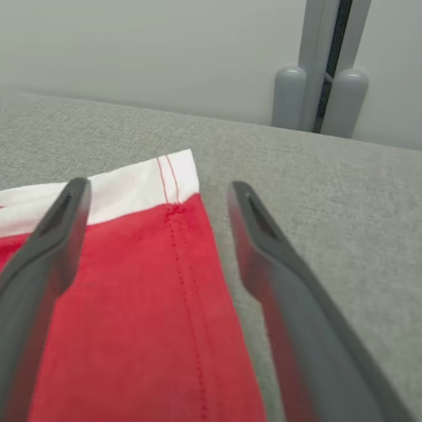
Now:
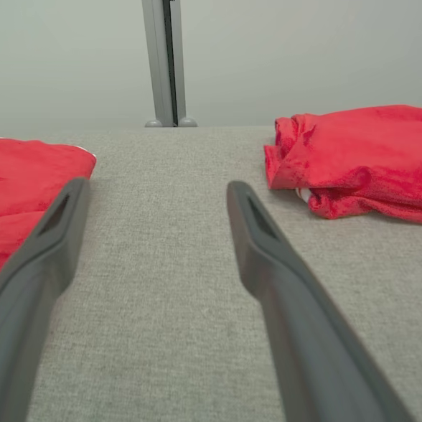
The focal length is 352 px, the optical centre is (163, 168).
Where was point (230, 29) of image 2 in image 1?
out of view
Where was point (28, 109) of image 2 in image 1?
[102, 29]
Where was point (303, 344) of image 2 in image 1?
on the gripper
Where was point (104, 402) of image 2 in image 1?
out of view
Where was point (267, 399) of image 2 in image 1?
out of view
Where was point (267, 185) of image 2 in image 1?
out of view
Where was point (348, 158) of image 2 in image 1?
out of view
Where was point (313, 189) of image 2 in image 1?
out of view
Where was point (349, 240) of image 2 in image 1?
out of view
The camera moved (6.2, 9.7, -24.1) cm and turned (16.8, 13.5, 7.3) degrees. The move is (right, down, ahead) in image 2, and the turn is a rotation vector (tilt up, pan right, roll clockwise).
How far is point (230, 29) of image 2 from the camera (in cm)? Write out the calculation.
Same point in image 1: out of view, so can't triangulate
Depth by eye ≈ 62.0 cm
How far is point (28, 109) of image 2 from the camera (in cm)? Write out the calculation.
Same point in image 1: (102, 29)
Lens distortion: small
Without the rotation = (102, 29) rotated by (-16.8, -13.5, -7.3) degrees = (7, 147)
Parallax in y = 147 - 109 = 38 px
Pixels from centre = 147 - 168 = -21 px
Depth = (focal length · move down - pixels from centre · move ahead) / parallax = (352 · 9.7 - (-21) · (-24.1)) / 38 = (3414.4 - 506.1) / 38 = 2908.3 / 38 = 76.5 cm
